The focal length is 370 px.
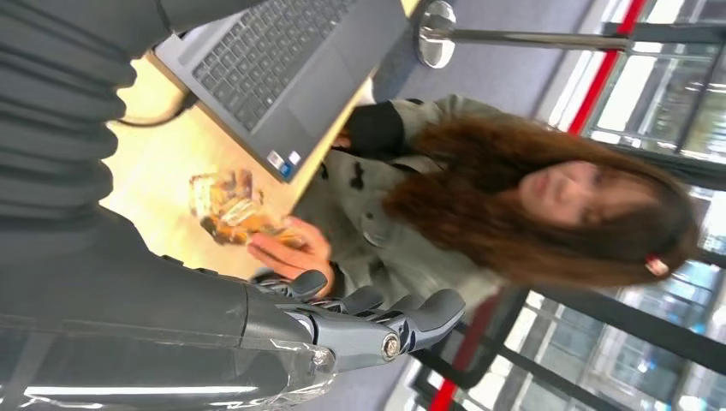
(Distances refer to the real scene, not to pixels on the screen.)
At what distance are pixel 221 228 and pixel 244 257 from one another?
75 mm

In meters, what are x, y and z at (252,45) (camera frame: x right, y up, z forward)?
(-0.143, 0.215, 0.479)

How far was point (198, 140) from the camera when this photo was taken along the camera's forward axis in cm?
48.3

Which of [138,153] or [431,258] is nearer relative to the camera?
[138,153]

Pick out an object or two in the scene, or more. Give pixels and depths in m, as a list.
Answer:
- orange patterned card (230, 206): 0.552 m

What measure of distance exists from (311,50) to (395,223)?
0.360 m

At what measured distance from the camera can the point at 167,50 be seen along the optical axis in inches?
15.93

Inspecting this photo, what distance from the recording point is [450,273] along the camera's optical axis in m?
0.700

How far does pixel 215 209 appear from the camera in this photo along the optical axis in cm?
53.4

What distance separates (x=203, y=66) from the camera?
440 mm

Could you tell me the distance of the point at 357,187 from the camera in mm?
800

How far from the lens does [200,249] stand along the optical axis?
53.7 centimetres

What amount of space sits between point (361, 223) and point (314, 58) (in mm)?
336

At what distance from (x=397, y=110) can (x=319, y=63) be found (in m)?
0.338

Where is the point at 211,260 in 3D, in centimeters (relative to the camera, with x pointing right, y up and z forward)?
(-22.8, -7.6, 55.9)

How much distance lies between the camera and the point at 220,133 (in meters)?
0.503

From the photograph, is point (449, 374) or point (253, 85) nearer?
point (253, 85)

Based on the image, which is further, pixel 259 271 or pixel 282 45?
pixel 259 271
